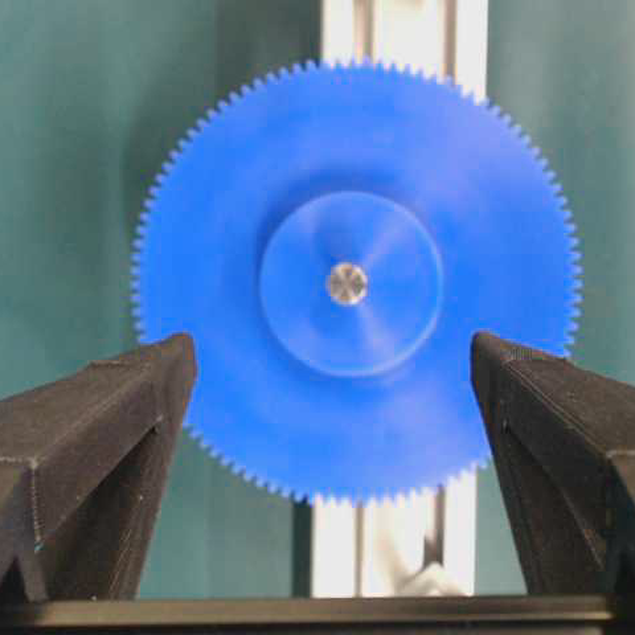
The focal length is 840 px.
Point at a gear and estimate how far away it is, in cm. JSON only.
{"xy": [353, 217], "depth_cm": 27.7}
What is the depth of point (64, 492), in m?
0.110
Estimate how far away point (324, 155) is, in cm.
28.3
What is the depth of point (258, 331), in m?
0.284
